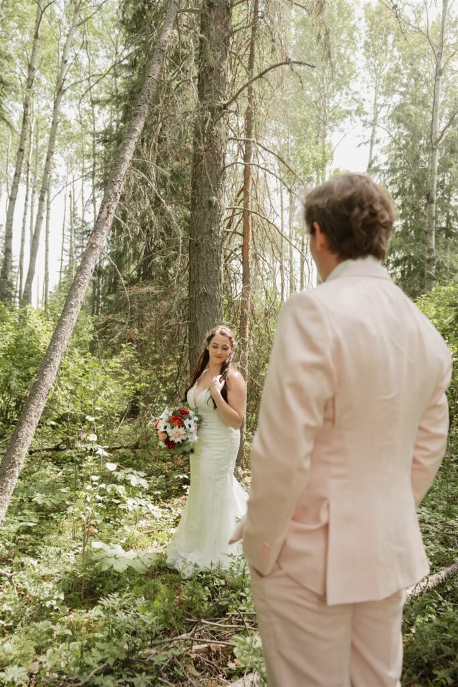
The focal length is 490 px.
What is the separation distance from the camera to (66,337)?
4.03 meters

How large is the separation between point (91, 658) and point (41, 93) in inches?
853

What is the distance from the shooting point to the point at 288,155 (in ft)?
22.4

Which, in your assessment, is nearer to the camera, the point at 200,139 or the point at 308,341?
the point at 308,341

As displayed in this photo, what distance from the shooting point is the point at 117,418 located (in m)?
7.69

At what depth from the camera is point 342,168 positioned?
20.2 m

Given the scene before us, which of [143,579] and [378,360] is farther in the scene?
[143,579]

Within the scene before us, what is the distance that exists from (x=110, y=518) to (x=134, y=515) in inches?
10.5

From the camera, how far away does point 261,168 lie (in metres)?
6.22

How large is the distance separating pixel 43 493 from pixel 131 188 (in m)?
3.57

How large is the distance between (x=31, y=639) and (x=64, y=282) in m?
5.48

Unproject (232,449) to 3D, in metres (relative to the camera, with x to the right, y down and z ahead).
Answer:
(0.03, 1.01, 4.66)

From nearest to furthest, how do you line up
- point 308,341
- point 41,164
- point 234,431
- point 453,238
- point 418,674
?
point 308,341 → point 418,674 → point 234,431 → point 453,238 → point 41,164

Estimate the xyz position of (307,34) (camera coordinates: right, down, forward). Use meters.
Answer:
(2.21, -8.70, 13.80)

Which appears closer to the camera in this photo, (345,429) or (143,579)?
(345,429)

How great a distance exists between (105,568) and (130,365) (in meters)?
3.54

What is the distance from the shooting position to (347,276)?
1465 mm

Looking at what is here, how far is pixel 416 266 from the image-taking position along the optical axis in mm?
16438

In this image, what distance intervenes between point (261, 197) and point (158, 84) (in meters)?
2.07

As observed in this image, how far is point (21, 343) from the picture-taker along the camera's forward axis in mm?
7090

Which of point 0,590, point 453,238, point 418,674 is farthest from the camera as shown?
point 453,238

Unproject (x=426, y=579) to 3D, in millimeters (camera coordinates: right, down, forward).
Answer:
(1379, 1648, 3424)

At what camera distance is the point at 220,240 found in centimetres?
593
